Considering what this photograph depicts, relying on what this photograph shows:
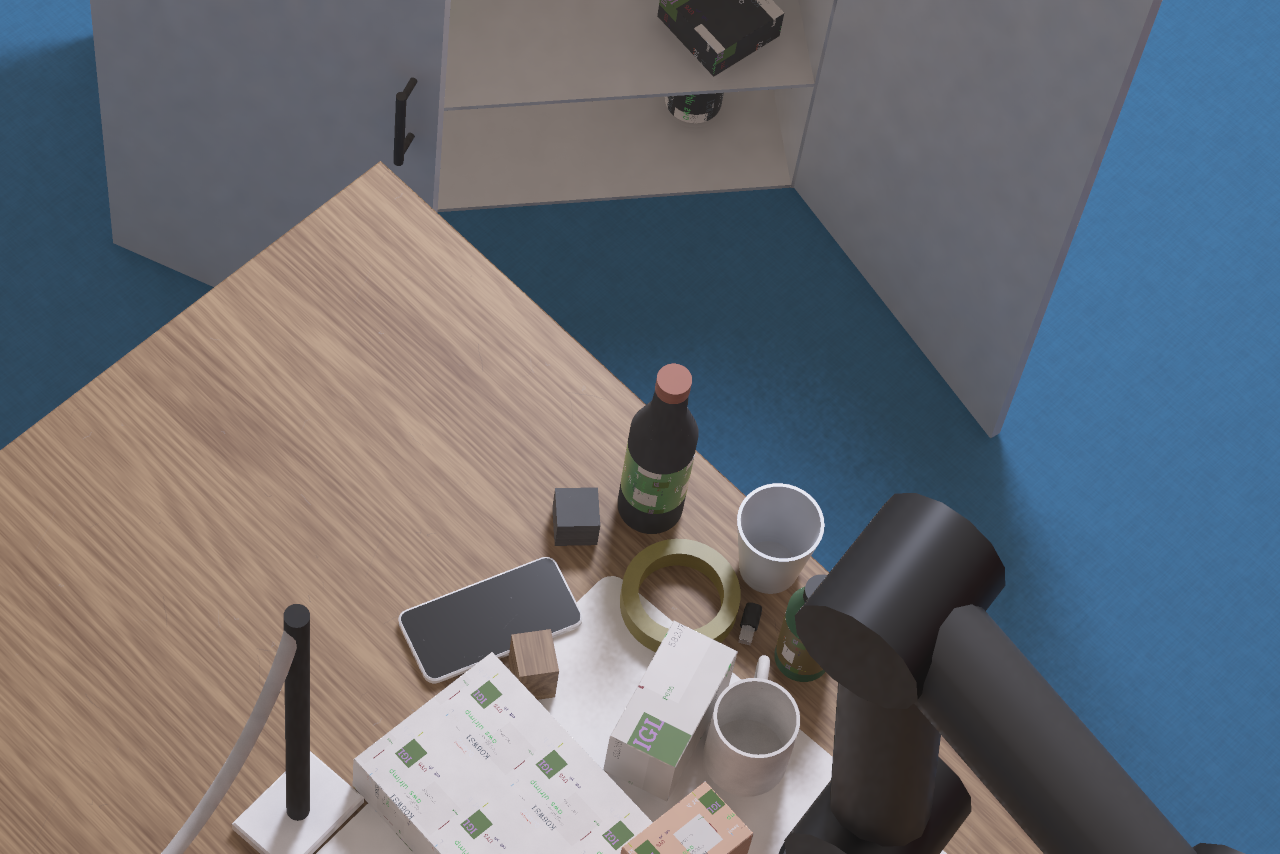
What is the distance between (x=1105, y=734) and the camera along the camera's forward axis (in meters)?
3.79

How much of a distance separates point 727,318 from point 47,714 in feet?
4.36

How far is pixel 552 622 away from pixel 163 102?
3.224 ft

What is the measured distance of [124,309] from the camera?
12.959 feet

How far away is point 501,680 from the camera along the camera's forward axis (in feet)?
9.46

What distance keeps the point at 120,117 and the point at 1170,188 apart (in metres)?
1.30

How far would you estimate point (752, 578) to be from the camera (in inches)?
117.84

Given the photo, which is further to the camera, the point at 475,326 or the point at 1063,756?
the point at 475,326

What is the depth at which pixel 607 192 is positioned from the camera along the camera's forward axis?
13.381 feet

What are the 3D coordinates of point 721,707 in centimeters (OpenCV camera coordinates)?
(7.0, 24.1, 289.0)

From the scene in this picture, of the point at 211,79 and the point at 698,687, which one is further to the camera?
the point at 211,79

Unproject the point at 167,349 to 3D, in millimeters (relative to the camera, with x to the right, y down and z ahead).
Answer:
(-432, -71, 3081)

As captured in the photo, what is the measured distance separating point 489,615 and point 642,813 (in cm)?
24.7

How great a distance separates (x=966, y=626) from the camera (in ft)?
7.84

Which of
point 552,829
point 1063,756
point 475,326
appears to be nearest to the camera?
point 1063,756

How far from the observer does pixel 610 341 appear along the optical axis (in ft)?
13.08

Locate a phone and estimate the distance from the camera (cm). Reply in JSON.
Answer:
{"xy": [488, 618], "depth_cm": 296.6}

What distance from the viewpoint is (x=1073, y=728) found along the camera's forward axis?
2.38 m

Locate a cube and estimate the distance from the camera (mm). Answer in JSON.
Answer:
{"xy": [576, 516], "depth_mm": 2991}
